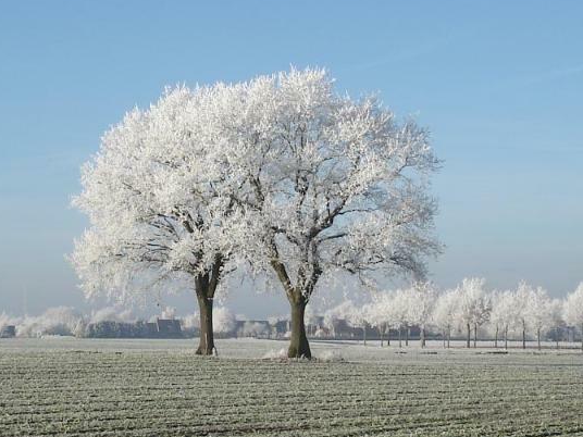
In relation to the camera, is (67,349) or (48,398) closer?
(48,398)

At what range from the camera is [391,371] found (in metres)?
35.3

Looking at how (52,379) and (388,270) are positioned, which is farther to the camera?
(388,270)

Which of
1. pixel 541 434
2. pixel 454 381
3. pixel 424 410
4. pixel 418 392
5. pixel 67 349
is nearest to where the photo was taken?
pixel 541 434

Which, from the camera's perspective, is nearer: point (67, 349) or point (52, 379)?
point (52, 379)

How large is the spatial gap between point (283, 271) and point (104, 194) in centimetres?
952

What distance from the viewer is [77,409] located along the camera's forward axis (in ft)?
57.8

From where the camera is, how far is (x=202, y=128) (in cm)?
4027

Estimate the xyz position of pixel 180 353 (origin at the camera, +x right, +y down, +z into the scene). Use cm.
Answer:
(-607, 734, 4683)

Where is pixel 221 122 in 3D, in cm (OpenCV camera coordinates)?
(-322, -434, 3972)

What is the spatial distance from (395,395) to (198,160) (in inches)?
775

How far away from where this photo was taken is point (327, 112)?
40.4 metres

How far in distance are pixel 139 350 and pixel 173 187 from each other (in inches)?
605

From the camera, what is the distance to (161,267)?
42.5 metres

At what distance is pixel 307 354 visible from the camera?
41504mm

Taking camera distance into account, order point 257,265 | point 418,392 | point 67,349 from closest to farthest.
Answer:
point 418,392 < point 257,265 < point 67,349

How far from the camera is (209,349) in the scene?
4483 cm

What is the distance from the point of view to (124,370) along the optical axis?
103ft

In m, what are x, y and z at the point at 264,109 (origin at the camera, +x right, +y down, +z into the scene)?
(-1.25, -4.90, 39.73)

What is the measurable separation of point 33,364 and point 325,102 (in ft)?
57.5

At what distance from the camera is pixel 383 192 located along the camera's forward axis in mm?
39101

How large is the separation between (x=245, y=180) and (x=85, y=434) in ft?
87.7

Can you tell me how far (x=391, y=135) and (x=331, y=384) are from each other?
54.0ft
